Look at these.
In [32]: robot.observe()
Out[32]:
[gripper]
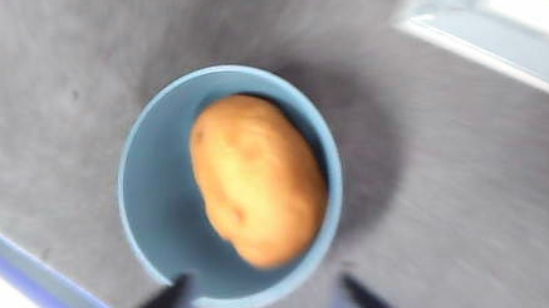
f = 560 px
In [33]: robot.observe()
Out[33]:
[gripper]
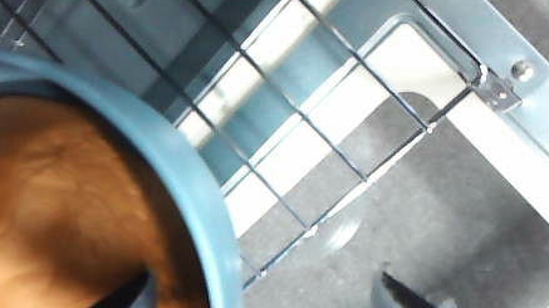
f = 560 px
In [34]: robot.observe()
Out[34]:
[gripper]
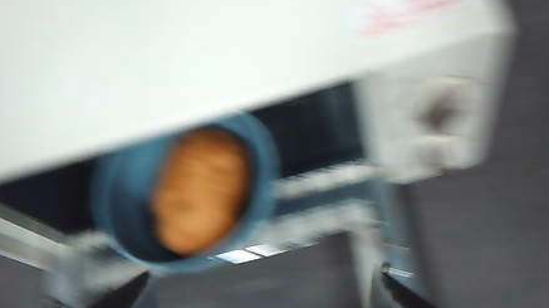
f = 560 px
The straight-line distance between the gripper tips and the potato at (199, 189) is 0.23 meters.
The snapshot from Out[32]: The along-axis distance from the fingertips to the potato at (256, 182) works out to 0.14 meters.
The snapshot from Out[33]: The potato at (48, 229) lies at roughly 0.13 meters from the camera.
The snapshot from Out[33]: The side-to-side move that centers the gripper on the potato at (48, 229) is 0.05 meters left.
